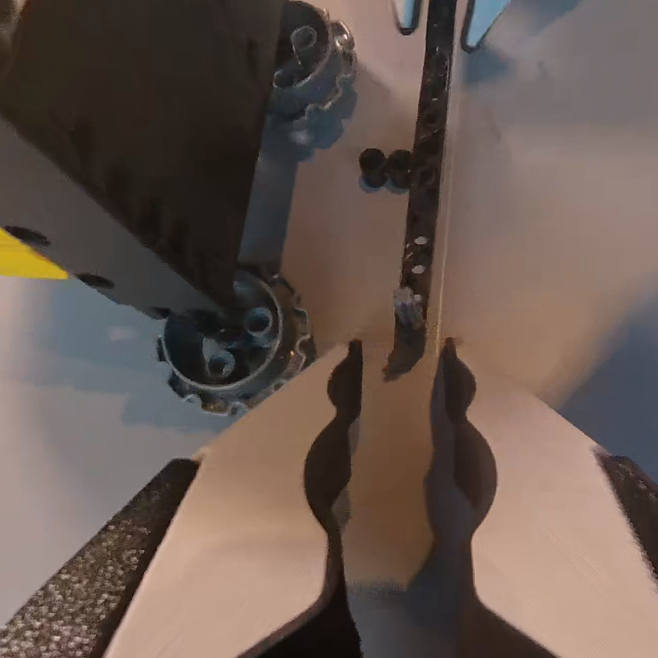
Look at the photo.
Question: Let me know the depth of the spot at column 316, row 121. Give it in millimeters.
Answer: around 181 millimeters

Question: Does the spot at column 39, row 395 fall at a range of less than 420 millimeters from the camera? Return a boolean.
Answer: true

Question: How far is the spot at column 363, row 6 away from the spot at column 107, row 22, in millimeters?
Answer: around 125 millimeters

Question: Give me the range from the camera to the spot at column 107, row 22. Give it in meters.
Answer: around 0.086 meters

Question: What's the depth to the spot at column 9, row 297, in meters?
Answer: around 0.187 meters

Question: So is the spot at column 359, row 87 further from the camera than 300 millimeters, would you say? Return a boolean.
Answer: false

